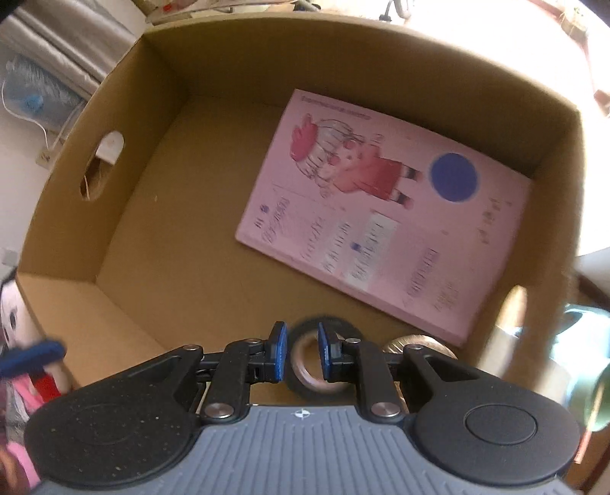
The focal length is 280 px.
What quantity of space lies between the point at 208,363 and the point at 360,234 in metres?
0.142

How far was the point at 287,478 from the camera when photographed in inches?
1.53

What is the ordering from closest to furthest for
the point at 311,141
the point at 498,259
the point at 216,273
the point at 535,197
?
the point at 535,197
the point at 498,259
the point at 311,141
the point at 216,273

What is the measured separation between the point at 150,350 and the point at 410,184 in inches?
10.31

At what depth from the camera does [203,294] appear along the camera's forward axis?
24.2 cm

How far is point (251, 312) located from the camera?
22.8 cm

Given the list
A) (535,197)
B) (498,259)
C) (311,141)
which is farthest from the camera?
(311,141)

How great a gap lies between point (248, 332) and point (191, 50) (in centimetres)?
25.8

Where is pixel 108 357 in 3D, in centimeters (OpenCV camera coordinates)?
(-16.2, 8.0, 18.8)

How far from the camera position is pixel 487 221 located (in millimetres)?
164

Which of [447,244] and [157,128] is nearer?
[447,244]

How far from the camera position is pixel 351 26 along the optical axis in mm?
124

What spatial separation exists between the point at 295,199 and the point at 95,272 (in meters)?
0.258

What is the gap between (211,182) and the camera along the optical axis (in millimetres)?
255

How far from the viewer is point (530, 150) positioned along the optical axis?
0.134 m

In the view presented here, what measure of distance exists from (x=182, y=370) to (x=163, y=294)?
20.6 cm

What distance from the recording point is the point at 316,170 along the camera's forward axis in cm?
20.3

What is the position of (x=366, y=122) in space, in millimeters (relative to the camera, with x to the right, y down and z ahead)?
(45, -100, 187)

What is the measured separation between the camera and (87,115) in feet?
0.610

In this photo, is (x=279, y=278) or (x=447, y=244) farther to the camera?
(x=279, y=278)

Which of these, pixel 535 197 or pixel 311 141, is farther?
pixel 311 141

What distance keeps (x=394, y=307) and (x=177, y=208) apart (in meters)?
0.219

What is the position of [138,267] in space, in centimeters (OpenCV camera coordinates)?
(-17.3, 0.7, 26.6)
